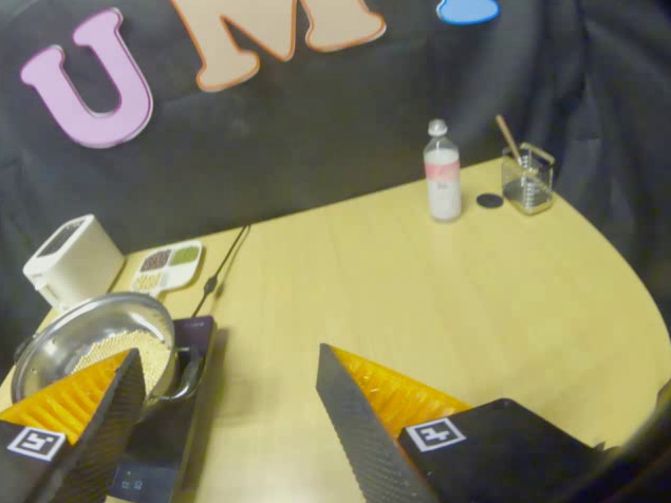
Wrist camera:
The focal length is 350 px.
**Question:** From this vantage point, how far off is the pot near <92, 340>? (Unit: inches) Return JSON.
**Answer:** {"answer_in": 14.5}

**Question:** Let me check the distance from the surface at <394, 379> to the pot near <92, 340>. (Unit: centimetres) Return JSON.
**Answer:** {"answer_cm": 43.7}

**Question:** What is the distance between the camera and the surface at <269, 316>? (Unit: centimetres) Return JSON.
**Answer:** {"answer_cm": 51.5}

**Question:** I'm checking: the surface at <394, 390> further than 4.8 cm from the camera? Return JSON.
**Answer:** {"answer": true}

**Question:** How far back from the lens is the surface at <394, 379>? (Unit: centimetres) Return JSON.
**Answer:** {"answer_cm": 12.1}

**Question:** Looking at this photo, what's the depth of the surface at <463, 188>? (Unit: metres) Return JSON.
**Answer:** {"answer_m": 0.681}

